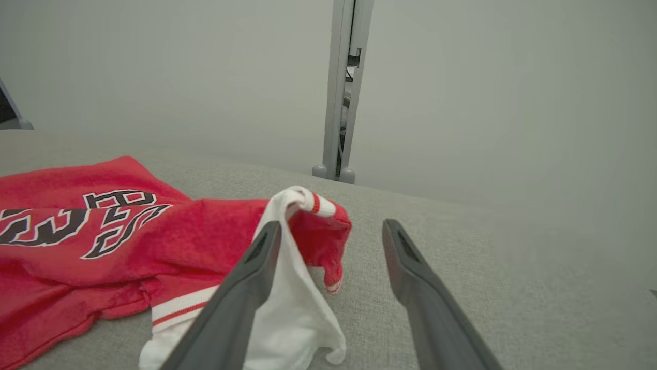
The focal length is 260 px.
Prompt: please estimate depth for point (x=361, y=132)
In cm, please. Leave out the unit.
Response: 60.7

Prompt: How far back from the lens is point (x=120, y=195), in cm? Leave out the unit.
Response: 22.3

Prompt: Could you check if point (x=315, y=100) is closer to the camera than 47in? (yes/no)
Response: yes

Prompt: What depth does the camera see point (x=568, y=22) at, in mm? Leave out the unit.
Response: 423

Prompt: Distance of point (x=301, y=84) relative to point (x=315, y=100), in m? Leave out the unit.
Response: 0.044

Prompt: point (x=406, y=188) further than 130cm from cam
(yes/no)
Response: no

